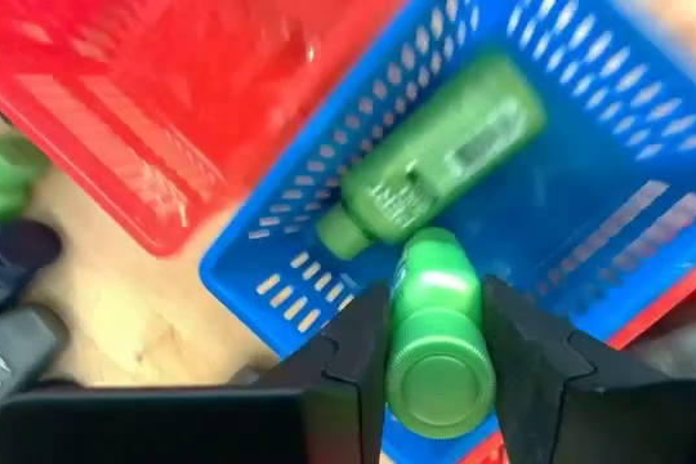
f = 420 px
Measured along its longest side, the green bottle near (x=476, y=123) is about 10cm.
The physical width of the green bottle near (x=476, y=123) comes out to 3cm.
The scene depth at the blue basket near (x=648, y=173) is 16cm.
The distance from the camera to the green bottle near (x=476, y=123) is 15cm.
The depth of the red basket near (x=161, y=90) is 20cm.
